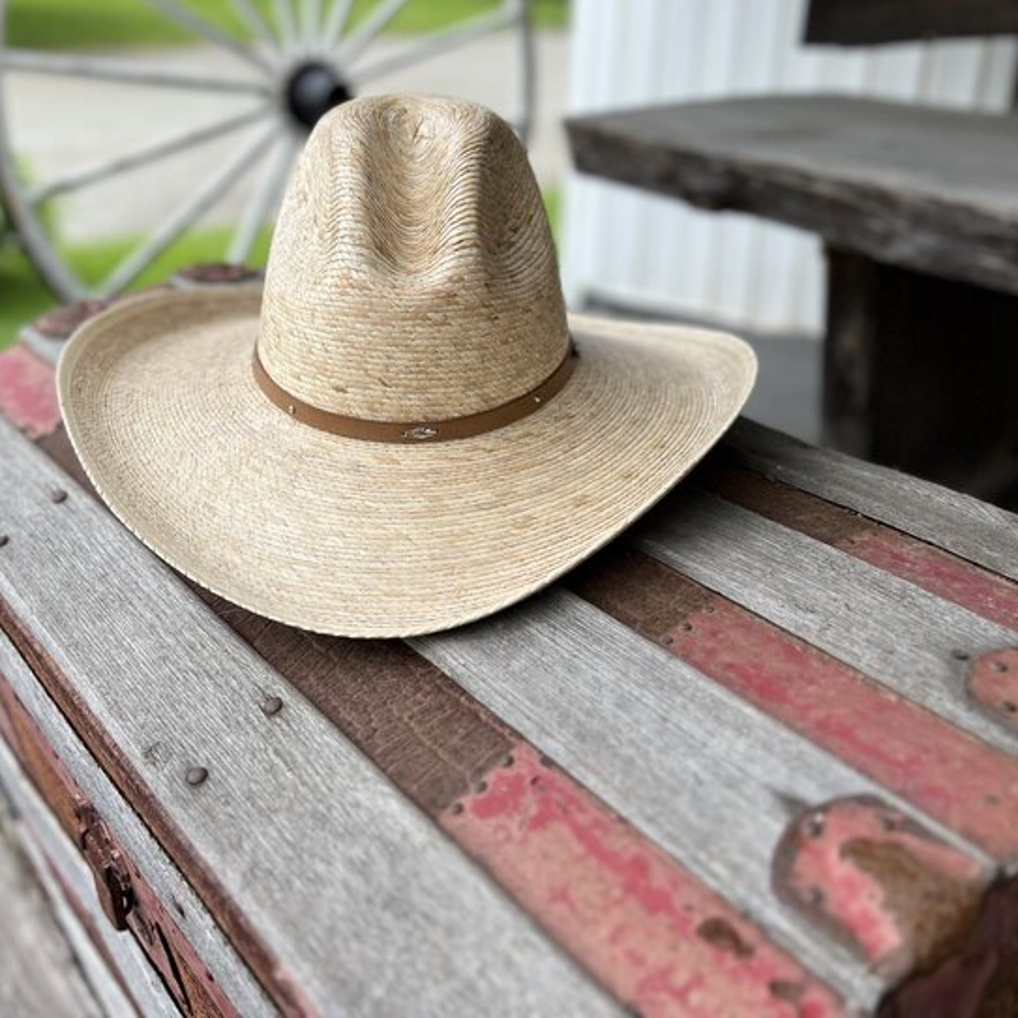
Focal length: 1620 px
In the real world, how wide is the hat crown at (x=411, y=265)?
16.0 centimeters wide.
Estimate depth: the hat crown at (x=411, y=265).
Maybe 80.8 centimeters.
